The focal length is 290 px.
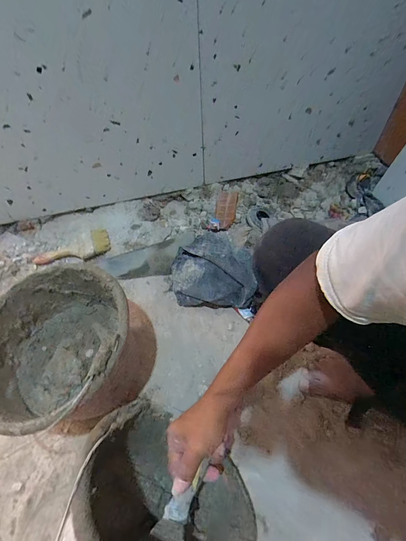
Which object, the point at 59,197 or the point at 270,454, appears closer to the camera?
the point at 270,454

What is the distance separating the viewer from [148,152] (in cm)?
84.2

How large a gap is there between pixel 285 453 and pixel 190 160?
0.784 metres

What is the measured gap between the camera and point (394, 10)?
626 mm

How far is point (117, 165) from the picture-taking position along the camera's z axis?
0.846 meters

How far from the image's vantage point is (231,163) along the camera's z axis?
93.2cm

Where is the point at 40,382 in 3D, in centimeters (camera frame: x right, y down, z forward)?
(-30.3, 21.0, 54.3)

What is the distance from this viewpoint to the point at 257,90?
0.861 meters

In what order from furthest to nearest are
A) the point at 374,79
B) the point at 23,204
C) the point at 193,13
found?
1. the point at 23,204
2. the point at 374,79
3. the point at 193,13

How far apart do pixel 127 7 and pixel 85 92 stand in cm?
19.3

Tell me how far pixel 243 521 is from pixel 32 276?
52.7cm

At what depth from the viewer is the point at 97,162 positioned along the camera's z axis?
32.32 inches

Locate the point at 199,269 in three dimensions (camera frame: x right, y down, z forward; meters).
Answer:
(-0.010, -0.001, 0.710)

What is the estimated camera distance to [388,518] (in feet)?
1.556

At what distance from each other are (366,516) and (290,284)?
0.426 metres

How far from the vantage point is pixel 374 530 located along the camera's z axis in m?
0.468

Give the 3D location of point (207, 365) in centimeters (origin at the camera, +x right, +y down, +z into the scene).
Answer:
(1.0, 21.0, 65.0)

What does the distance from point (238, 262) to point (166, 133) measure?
16.60 inches

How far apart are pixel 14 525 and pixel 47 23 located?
0.915 m

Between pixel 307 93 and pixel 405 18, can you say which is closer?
pixel 405 18

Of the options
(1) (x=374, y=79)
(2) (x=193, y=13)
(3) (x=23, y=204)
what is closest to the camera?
(2) (x=193, y=13)

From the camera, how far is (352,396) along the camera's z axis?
590mm

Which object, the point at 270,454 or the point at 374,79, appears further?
the point at 374,79
